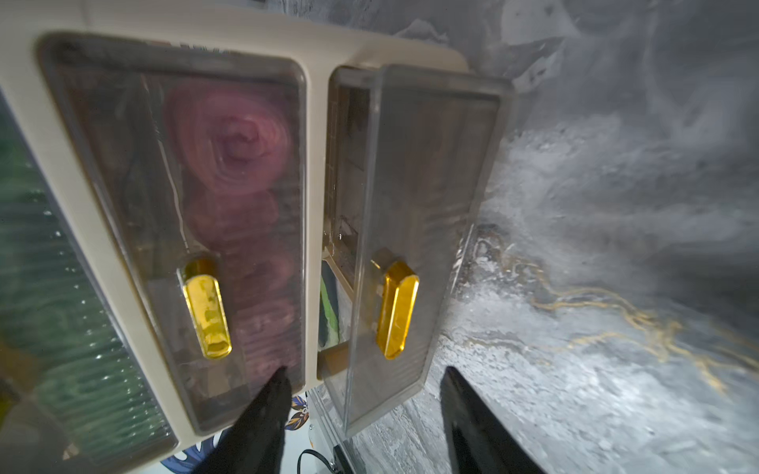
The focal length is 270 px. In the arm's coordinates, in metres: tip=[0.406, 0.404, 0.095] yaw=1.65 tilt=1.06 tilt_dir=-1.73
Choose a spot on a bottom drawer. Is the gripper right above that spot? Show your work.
Bottom drawer: pixel (418, 230)
Going straight down, the gripper lands at: (511, 317)
Offset right in the image: about -0.018 m
Offset up in the image: about 0.045 m
Image right, in the arm's axes = (cos(yaw), sin(yaw)) = (cos(1.65), sin(1.65)) = (-0.079, 0.997)
Image up, in the arm's axes = (-sin(yaw), cos(yaw)) = (-0.997, -0.079)
Move = offset right * image right + offset up * image up = -0.018 * (-0.079, 0.997) + 0.045 * (-0.997, -0.079) = (-0.043, -0.022) m
Goal = tip + move = (0.406, 0.404) + (-0.043, -0.022) = (0.363, 0.382) m
Distance to move = sqrt((-0.043)^2 + (-0.022)^2) = 0.048 m
Lined up (within 0.02 m)? 0.048 >= 0.02, so no
